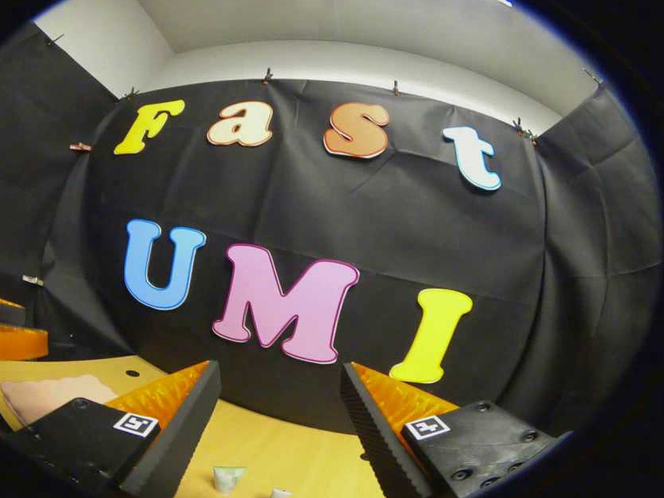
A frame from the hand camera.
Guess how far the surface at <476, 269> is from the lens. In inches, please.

24.1 inches

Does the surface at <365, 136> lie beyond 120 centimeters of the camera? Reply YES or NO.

NO

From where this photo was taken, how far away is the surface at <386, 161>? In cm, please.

66.8 centimeters

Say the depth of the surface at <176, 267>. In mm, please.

659 millimeters

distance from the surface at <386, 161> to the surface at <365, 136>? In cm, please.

10.9 centimeters

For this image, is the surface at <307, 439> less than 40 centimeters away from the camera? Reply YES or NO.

NO

